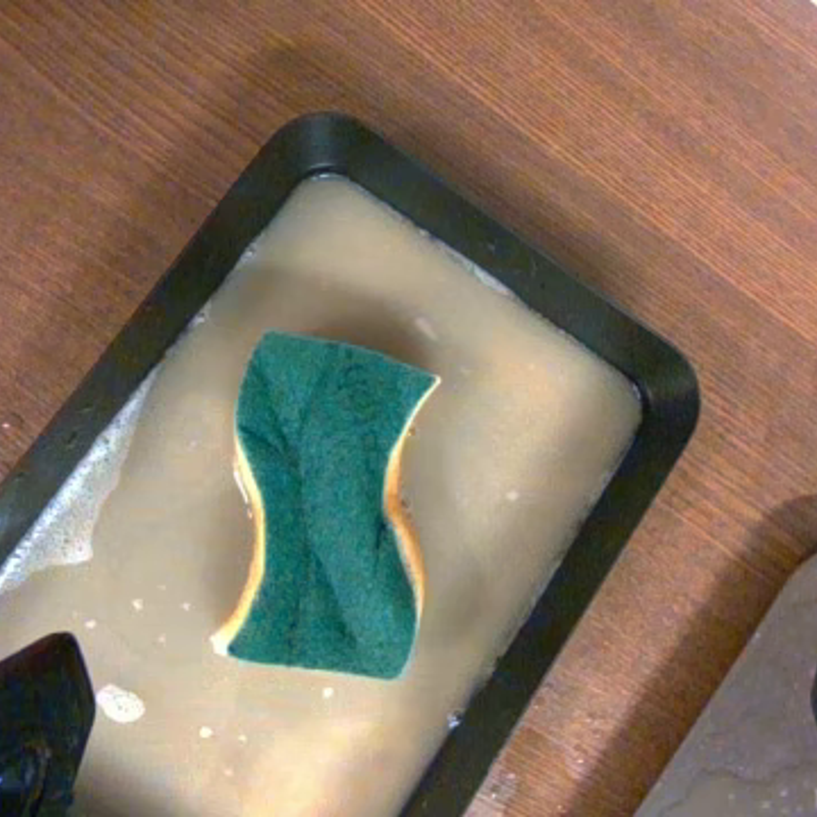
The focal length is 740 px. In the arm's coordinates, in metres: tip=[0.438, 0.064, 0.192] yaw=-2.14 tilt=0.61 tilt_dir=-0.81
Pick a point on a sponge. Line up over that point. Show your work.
Sponge: at (327, 613)
Spot straight below the gripper: (375, 569)
Gap right in the image ≈ -0.016 m
Gap up in the image ≈ -0.015 m
Image right, in the arm's axes = (cos(yaw), sin(yaw)) = (cos(-2.14), sin(-2.14)) = (-0.539, -0.842)
Image up, in the arm's axes = (-sin(yaw), cos(yaw)) = (0.842, -0.539)
Move = gap right × image right + gap up × image up = -0.016 × (-0.539, -0.842) + (-0.015) × (0.842, -0.539) = (-0.004, 0.022) m
New position = tip + move = (0.438, 0.064) + (-0.004, 0.022) = (0.434, 0.086) m
Length of the move = √((-0.004)² + 0.022²) = 0.022 m
Already lined up (within 0.02 m)? 0.022 ≥ 0.02, so no
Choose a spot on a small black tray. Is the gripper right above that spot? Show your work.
Small black tray: at (323, 144)
Spot straight below the gripper: (375, 569)
Gap right in the image ≈ -0.024 m
Gap up in the image ≈ 0.158 m
Image right, in the arm's axes = (cos(yaw), sin(yaw)) = (cos(-2.14), sin(-2.14)) = (-0.539, -0.842)
Image up, in the arm's axes = (-sin(yaw), cos(yaw)) = (0.842, -0.539)
Move = gap right × image right + gap up × image up = -0.024 × (-0.539, -0.842) + 0.158 × (0.842, -0.539) = (0.146, -0.065) m
New position = tip + move = (0.438, 0.064) + (0.146, -0.065) = (0.584, -0.001) m
Length of the move = √(0.146² + (-0.065)²) = 0.160 m
Lined up (within 0.02 m)? 0.160 ≥ 0.02, so no
